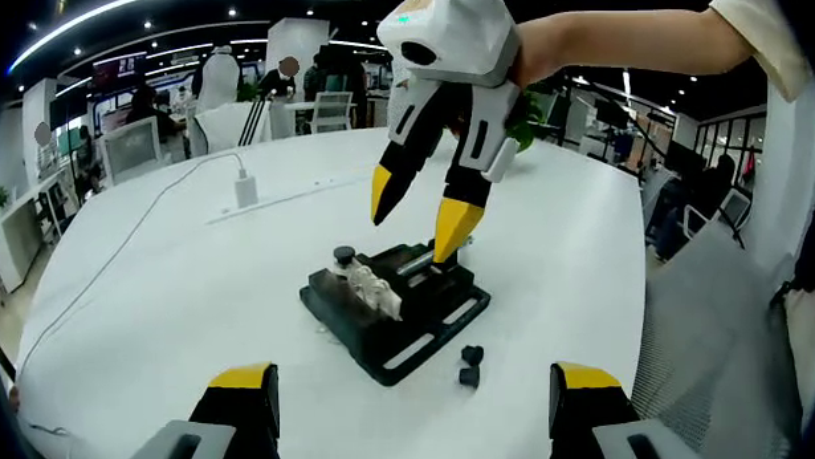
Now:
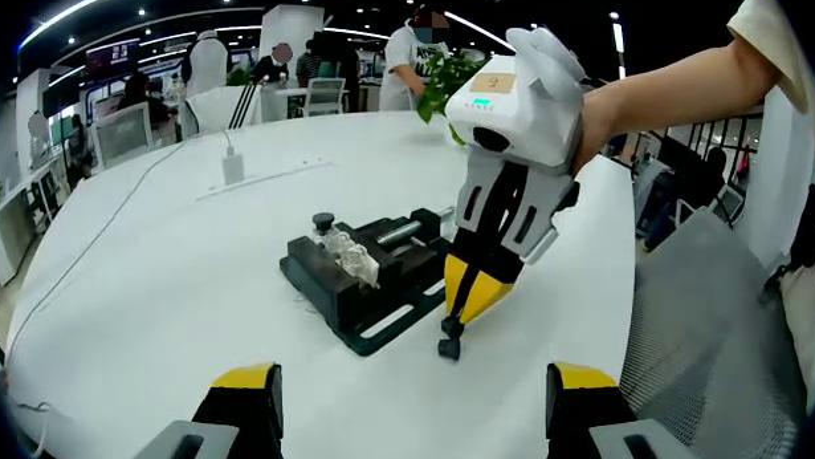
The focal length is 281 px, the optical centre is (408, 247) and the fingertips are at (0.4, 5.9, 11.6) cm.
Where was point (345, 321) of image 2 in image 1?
[368, 354]
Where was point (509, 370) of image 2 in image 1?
[524, 393]
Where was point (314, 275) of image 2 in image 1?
[337, 309]
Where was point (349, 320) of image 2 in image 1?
[372, 353]
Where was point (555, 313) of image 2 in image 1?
[569, 329]
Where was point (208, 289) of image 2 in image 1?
[227, 318]
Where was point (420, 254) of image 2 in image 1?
[439, 283]
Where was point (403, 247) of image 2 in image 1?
[421, 276]
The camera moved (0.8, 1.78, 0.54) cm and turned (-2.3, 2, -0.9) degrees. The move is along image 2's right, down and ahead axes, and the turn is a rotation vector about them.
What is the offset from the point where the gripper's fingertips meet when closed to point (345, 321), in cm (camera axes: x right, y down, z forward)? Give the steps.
Same point in image 1: (368, 354)
Lens distortion: too large to triangulate
Estimated depth ~ 20.1 cm
Right of the camera ~ -4.7 cm
Down from the camera ~ 5.5 cm
From the fingertips = (right, down, depth) - fingertips = (-4.7, 5.5, 20.1) - (0.4, 5.9, 11.6) = (-5.1, -0.4, 8.5) cm
Would closing now pinch that exact spot? no
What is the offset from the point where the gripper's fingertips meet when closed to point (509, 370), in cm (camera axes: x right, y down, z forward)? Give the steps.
Same point in image 1: (524, 393)
Lens distortion: too large to triangulate
Estimated depth ~ 19.1 cm
Right of the camera ~ 7.8 cm
Down from the camera ~ 9.4 cm
From the fingertips = (right, down, depth) - fingertips = (7.8, 9.4, 19.1) - (0.4, 5.9, 11.6) = (7.4, 3.5, 7.5) cm
Would closing now pinch that exact spot? no
